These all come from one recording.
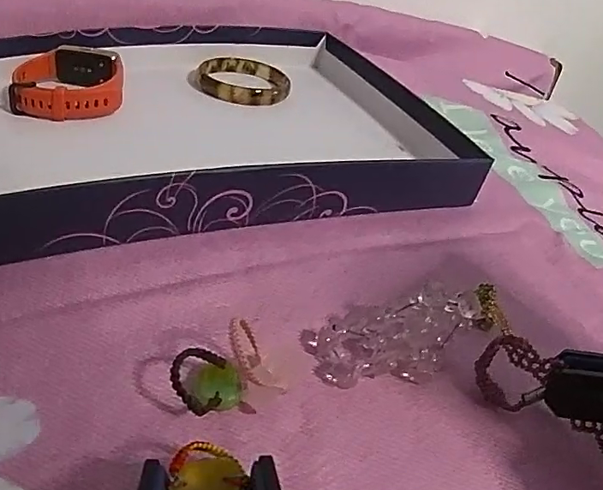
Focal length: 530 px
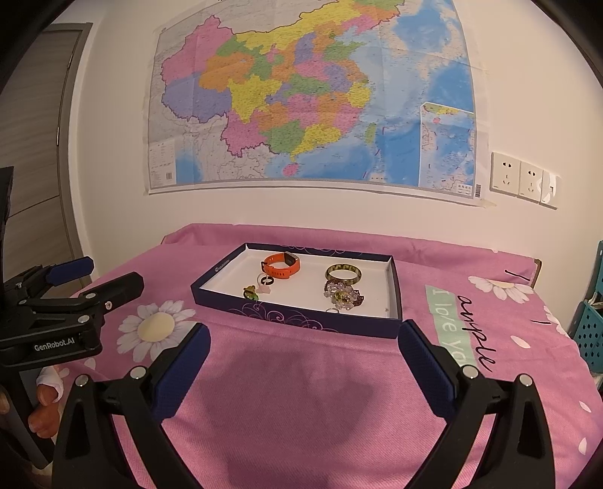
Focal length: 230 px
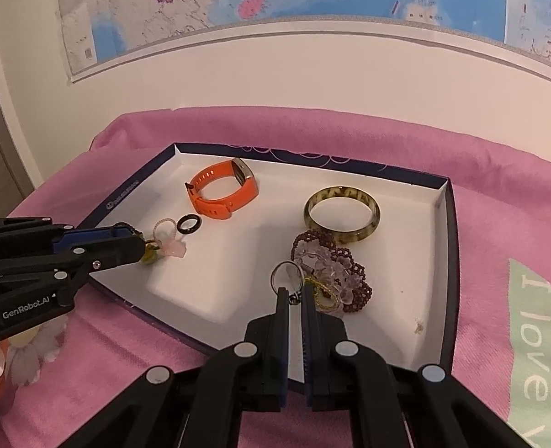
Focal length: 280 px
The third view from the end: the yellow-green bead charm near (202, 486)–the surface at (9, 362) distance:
79 millimeters
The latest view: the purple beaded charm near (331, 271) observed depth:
175 millimeters
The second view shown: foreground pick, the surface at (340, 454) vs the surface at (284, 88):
The surface at (340, 454)
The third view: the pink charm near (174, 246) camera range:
220 millimeters
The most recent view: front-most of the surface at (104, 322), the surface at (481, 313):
The surface at (481, 313)
